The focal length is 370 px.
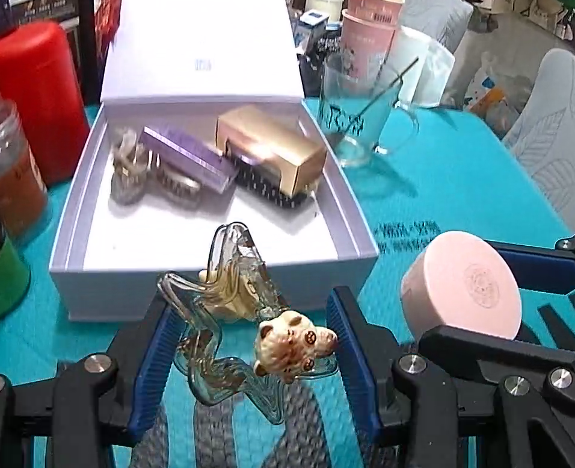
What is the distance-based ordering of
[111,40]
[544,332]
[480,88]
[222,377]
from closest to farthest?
1. [222,377]
2. [544,332]
3. [111,40]
4. [480,88]

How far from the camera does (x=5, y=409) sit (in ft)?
0.18

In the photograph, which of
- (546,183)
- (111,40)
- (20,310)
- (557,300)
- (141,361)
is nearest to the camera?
(141,361)

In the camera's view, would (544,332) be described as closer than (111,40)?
Yes

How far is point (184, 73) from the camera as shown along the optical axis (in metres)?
0.36

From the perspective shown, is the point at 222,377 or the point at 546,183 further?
the point at 546,183

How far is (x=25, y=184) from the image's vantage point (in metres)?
0.24

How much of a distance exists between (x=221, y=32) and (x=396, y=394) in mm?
425

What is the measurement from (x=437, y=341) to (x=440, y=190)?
34.3 cm

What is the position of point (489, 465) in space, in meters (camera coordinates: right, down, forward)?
(0.046, 0.052, 0.061)

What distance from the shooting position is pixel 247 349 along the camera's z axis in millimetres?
248

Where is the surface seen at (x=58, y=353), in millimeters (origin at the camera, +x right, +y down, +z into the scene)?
(-157, 89, 214)

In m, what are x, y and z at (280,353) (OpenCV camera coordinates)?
(-0.001, 0.031, 0.091)

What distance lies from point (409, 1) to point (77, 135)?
809 millimetres

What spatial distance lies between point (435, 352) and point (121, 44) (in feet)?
1.39

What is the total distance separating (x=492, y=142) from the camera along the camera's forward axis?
50.7cm

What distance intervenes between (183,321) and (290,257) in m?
0.21

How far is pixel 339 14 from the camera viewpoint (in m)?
0.83

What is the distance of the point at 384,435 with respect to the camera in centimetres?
7.1

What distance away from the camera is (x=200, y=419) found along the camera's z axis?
20.9 cm

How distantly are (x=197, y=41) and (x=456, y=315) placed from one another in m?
0.40

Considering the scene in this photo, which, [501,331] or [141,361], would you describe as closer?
[141,361]

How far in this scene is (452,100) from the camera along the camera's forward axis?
6.756 ft
